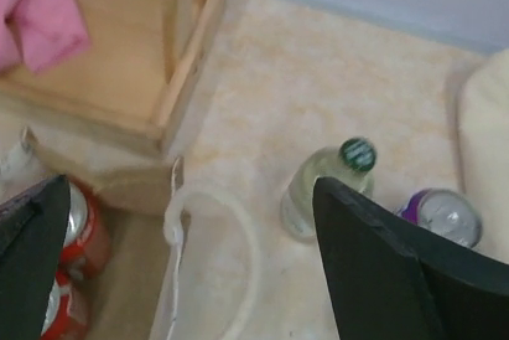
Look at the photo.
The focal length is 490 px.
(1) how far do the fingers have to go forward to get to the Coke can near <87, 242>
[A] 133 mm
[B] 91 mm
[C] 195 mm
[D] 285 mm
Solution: [B] 91 mm
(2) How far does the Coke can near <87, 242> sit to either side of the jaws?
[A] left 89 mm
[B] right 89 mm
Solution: [A] left 89 mm
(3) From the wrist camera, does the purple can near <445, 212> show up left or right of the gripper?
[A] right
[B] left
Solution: [A] right
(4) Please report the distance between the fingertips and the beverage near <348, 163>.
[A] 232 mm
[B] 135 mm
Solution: [A] 232 mm
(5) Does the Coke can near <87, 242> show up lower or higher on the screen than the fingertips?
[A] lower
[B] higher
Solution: [A] lower
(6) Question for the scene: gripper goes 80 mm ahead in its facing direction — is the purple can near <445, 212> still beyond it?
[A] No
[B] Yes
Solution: [B] Yes
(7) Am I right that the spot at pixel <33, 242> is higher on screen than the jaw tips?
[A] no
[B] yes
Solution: [A] no
